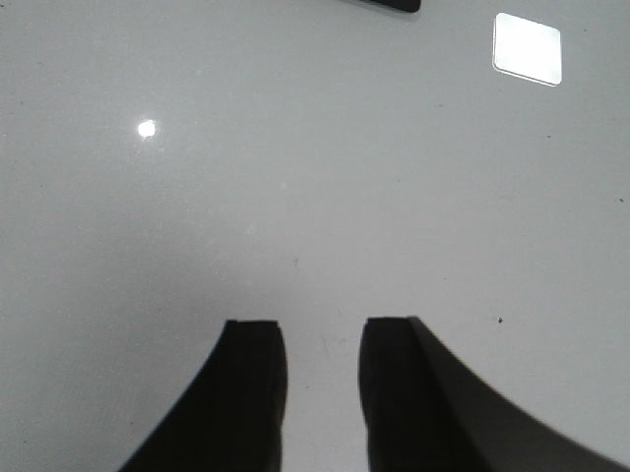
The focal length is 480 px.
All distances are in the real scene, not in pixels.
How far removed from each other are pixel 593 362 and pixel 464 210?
138mm

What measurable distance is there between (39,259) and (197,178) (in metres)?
0.110

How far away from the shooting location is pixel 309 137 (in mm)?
372

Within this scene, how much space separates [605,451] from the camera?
322 mm

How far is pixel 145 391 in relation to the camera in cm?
28.5

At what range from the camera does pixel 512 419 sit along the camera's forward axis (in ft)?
0.248

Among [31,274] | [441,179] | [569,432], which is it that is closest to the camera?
[31,274]

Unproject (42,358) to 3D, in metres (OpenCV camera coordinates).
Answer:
(-0.155, 0.077, 0.283)

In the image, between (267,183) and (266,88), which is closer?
(267,183)

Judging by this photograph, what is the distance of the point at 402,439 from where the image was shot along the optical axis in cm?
7.8

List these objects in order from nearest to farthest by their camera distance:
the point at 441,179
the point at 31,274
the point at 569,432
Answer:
the point at 31,274 < the point at 569,432 < the point at 441,179

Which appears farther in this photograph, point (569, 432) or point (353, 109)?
point (353, 109)

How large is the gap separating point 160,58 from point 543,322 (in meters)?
0.344

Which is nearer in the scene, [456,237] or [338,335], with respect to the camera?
[338,335]

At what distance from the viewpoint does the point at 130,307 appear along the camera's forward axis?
0.301m

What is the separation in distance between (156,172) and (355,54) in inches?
7.68

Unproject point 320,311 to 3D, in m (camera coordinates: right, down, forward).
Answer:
(0.006, 0.058, 0.322)

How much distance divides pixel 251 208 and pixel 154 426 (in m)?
0.148

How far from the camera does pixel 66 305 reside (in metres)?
0.295

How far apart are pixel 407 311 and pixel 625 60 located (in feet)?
1.146

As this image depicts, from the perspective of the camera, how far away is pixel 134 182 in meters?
0.332

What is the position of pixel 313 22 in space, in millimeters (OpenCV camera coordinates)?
(1, -173, 416)

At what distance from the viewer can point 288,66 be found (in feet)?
1.292
